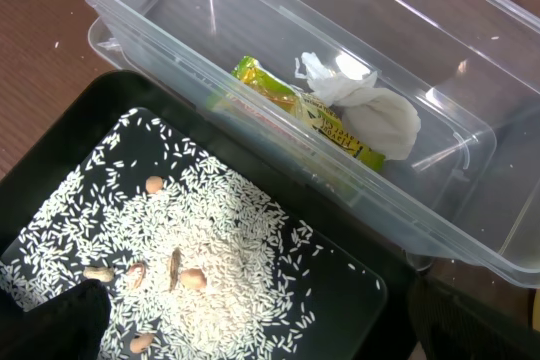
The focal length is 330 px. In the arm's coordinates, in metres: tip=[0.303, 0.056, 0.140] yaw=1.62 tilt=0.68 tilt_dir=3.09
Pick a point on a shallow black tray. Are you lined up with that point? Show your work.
Shallow black tray: at (359, 320)
Where the gripper would land if lowered vertically: (238, 270)
Gap right in the picture ≈ 0.089 m
Gap up in the picture ≈ -0.035 m
Picture right, in the arm's axes = (cos(yaw), sin(yaw)) = (cos(1.62), sin(1.62)) = (-0.049, 0.999)
Picture up, in the arm's axes = (-sin(yaw), cos(yaw)) = (-0.999, -0.049)
Move = gap right × picture right + gap up × picture up = 0.089 × (-0.049, 0.999) + (-0.035) × (-0.999, -0.049) = (0.031, 0.091) m
Target = tip + move = (0.303, 0.056) + (0.031, 0.091) = (0.334, 0.147) m
Length of the move = √(0.031² + 0.091²) = 0.096 m
Lined up (within 0.02 m)? 0.096 ≥ 0.02, so no
